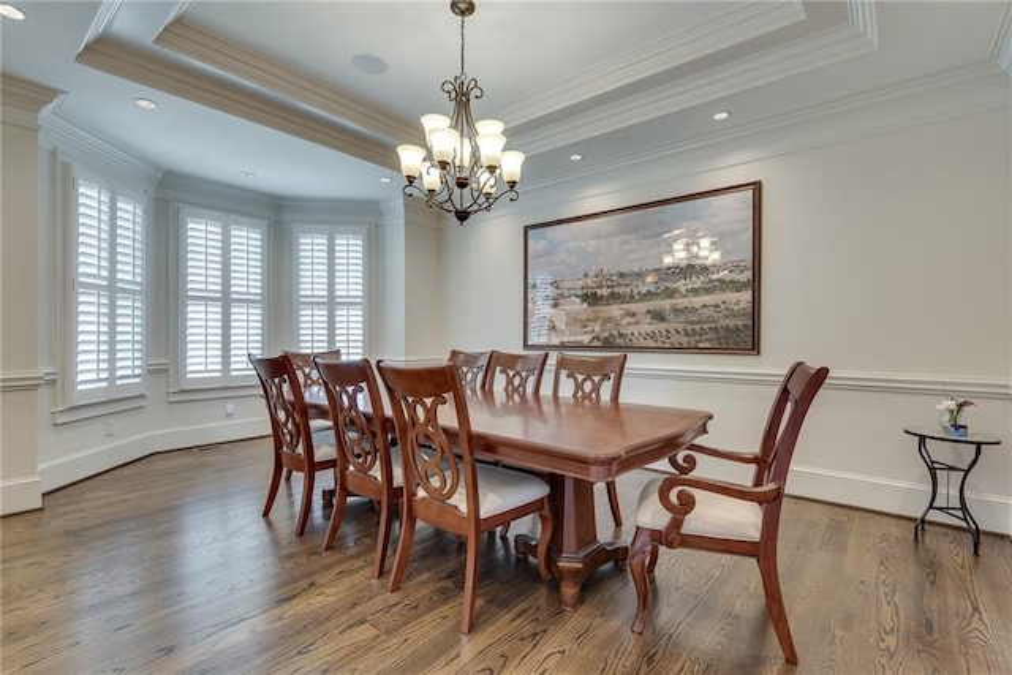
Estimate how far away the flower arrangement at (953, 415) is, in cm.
263.9
